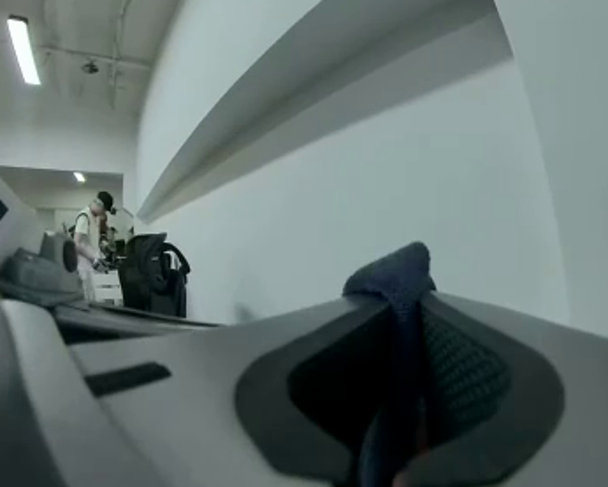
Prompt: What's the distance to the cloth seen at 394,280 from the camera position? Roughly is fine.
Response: ~10 cm.

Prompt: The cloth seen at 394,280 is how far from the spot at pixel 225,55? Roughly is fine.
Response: ~86 cm.

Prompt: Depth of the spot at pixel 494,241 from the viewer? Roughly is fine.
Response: ~34 cm.

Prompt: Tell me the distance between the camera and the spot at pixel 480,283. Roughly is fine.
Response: ~38 cm.

